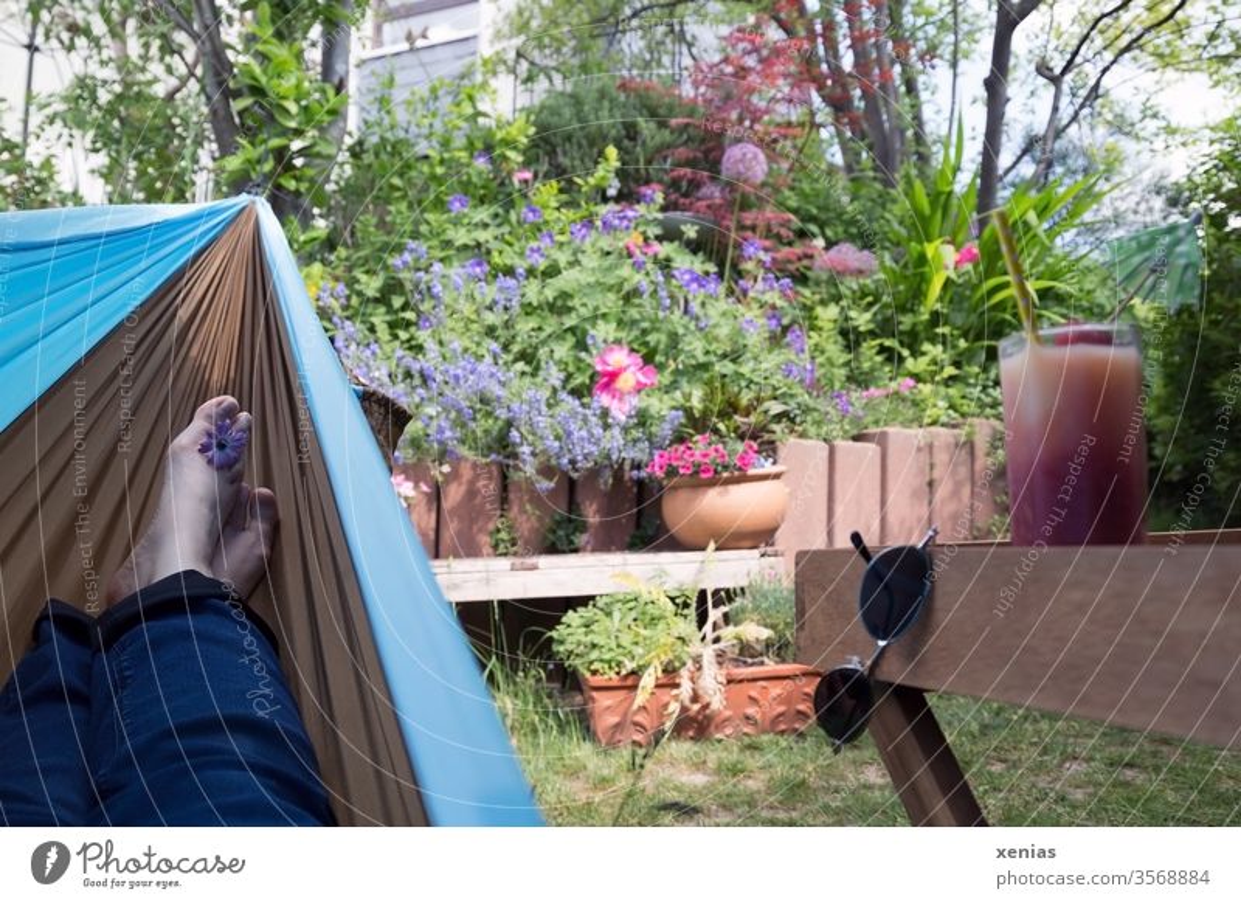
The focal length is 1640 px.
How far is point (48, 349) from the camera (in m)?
1.218
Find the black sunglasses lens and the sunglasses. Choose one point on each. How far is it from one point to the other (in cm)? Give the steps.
Black sunglasses lens: pixel (894, 591), depth ≈ 95.1 cm
Sunglasses: pixel (883, 622), depth ≈ 96.9 cm
Offset in the image plane ≈ 2.0 cm
Depth offset = 96.9 − 95.1 = 1.8 cm
Distance = √(offset in the image plane² + depth offset²) = √(2.0² + 1.8²) = 2.7 cm
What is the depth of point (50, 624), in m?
1.149
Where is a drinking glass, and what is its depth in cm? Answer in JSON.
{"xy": [1075, 435], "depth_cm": 91.1}
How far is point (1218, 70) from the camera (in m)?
1.215
